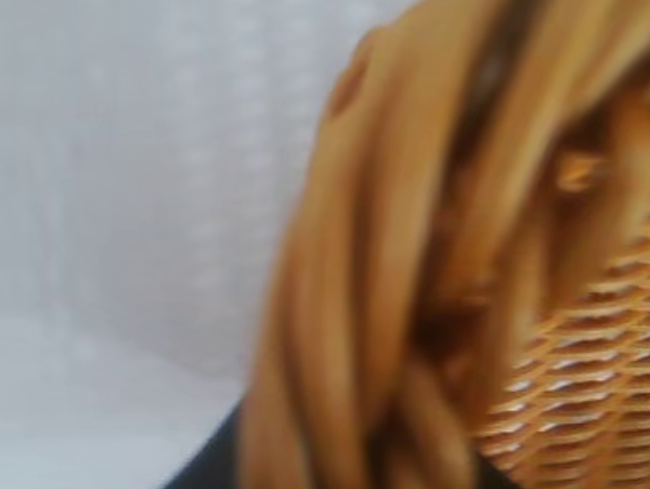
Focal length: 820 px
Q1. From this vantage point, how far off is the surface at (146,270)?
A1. That's 14.7cm.

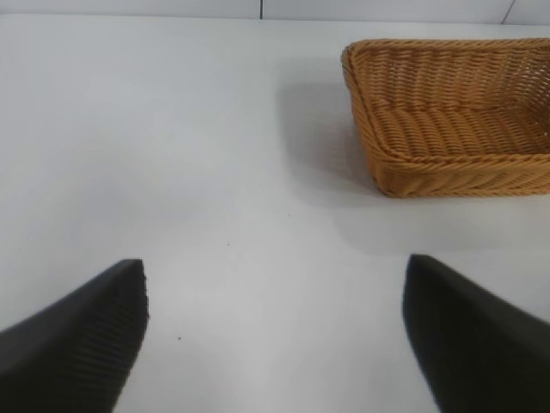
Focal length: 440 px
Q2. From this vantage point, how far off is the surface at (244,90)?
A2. That's 50.9cm.

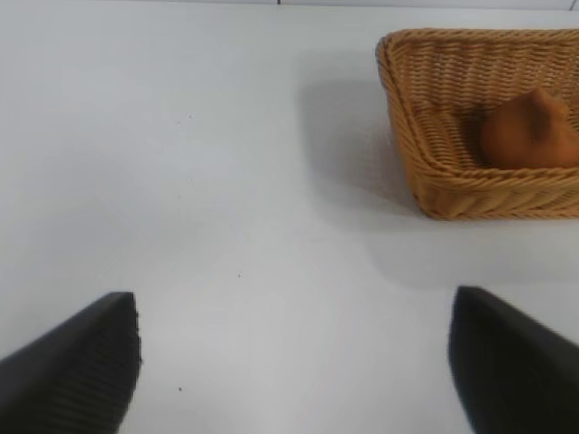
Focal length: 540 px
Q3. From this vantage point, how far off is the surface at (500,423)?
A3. That's 10.0cm.

